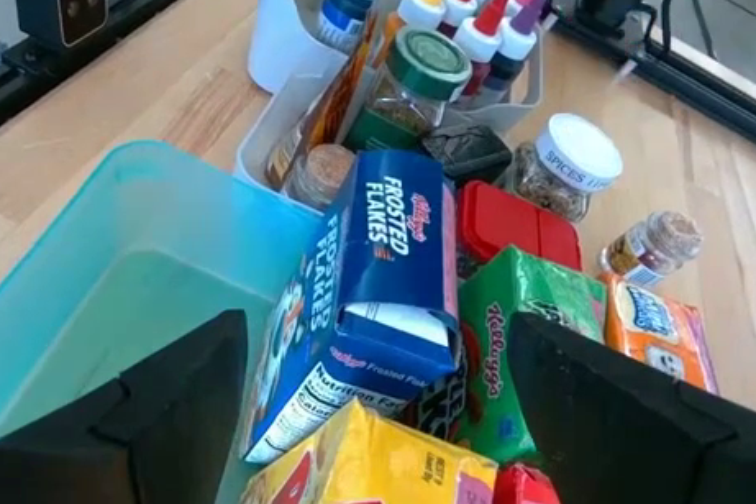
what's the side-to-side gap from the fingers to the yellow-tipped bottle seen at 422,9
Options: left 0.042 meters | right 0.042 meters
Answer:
right 0.042 meters
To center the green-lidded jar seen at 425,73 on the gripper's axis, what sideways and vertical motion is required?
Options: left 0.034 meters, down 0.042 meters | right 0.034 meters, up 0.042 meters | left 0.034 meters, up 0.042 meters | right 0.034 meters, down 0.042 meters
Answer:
right 0.034 meters, up 0.042 meters
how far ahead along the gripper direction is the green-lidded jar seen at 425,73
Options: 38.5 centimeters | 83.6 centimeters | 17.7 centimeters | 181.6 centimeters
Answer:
17.7 centimeters
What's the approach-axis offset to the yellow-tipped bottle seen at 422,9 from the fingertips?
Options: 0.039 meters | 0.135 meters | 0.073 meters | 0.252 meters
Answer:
0.252 meters
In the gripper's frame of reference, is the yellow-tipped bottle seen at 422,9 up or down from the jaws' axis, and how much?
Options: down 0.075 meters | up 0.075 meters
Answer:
up 0.075 meters
